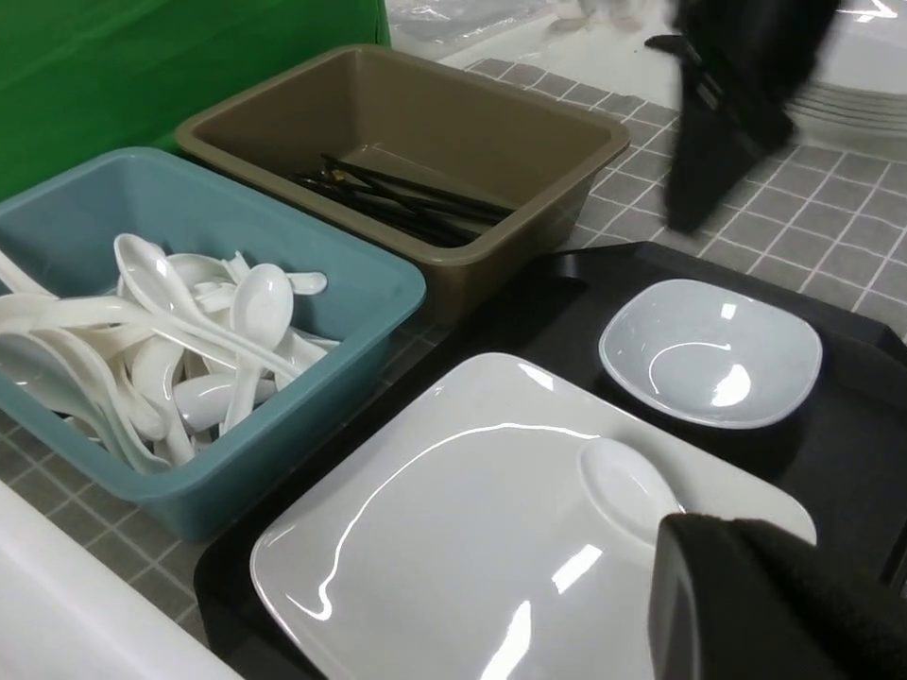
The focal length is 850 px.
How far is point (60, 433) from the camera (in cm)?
43.3
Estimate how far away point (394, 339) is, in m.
0.62
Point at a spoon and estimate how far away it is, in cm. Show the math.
Location: (632, 494)
Opposite edges: (603, 514), (648, 459)
Apparent size = √((648 − 603)² + (514 − 459)²) = 71 px
Actual size ≈ 3.9 cm
Distance from the camera = focal length × actual size ÷ apparent size = 850 × 3.9 ÷ 71 = 46.7 cm
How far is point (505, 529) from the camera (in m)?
0.48
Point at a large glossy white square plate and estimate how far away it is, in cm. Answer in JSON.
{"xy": [443, 568], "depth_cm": 46.3}
